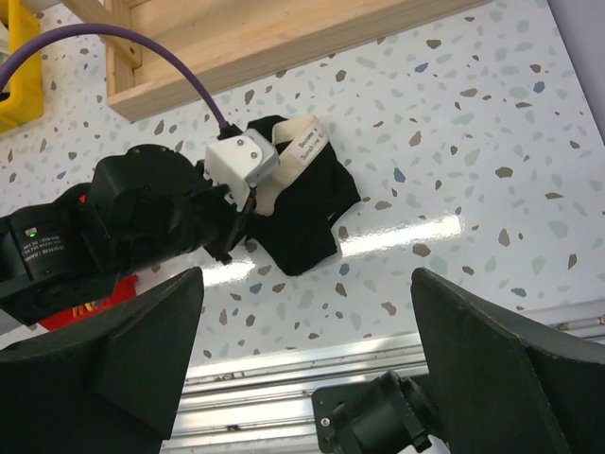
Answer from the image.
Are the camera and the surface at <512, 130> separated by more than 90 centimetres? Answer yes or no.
No.
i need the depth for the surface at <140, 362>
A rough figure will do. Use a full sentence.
The distance between the camera and the surface at <140, 362> comes out to 9 centimetres.
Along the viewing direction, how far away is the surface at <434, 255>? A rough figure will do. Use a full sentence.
From the lens, the surface at <434, 255> is about 45 centimetres away.
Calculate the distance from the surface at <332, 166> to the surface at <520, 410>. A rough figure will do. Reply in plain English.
Straight-line distance, the surface at <332, 166> to the surface at <520, 410>: 42 centimetres.
